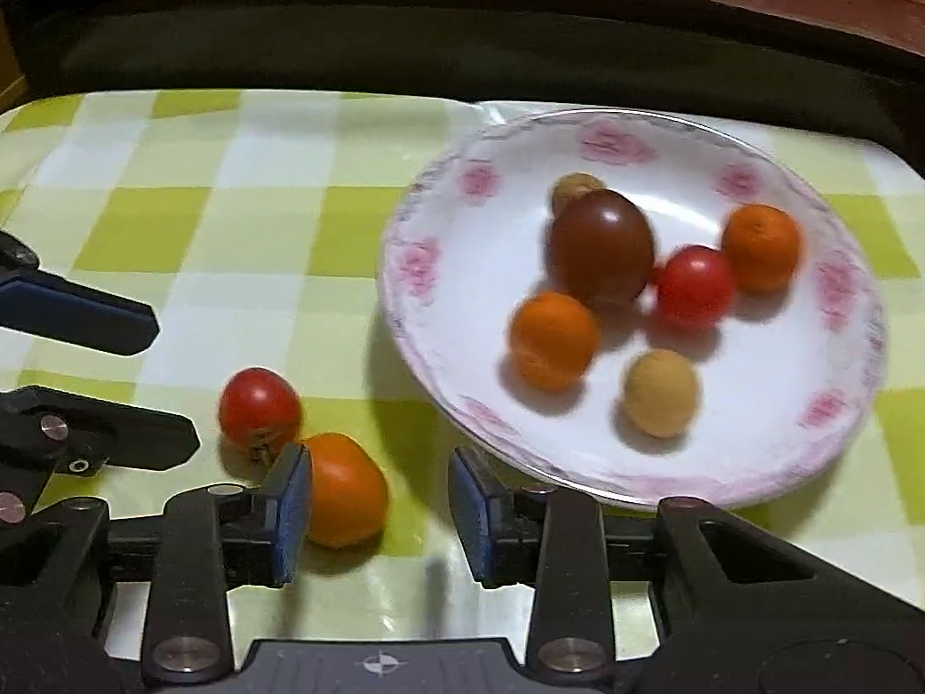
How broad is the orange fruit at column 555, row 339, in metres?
That'd be about 0.028 m.
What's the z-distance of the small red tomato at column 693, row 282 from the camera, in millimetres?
It's about 206 mm away.
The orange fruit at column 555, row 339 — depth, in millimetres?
196 mm, roughly.
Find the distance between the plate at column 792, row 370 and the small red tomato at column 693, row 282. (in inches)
Roughly 2.0 in in a straight line.
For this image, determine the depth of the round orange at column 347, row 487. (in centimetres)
The depth is 17.8 cm.
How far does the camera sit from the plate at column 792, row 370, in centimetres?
About 19.9 cm.
